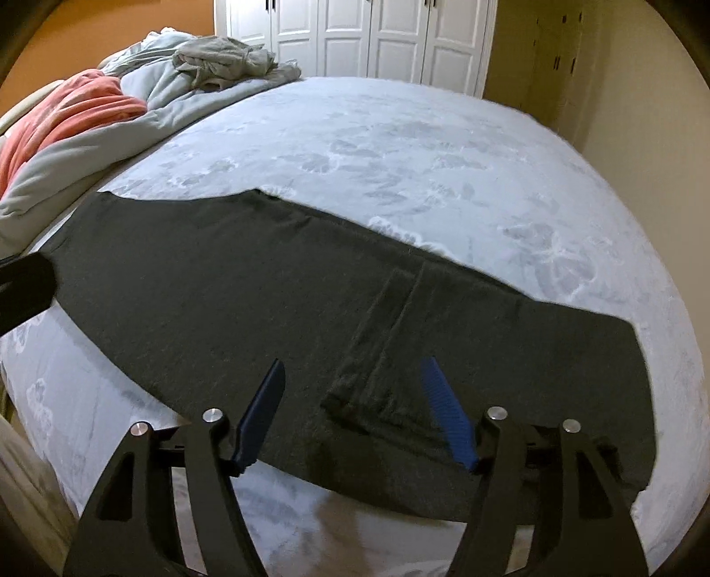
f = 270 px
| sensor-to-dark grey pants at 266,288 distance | 20.3 centimetres |
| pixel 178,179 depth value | 35.4 centimetres |
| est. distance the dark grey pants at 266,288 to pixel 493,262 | 20.6 centimetres |
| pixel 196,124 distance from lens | 59.8 centimetres |
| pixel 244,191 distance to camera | 29.0 centimetres |
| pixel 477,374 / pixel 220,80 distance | 138.2 centimetres |
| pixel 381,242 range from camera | 24.5 centimetres |
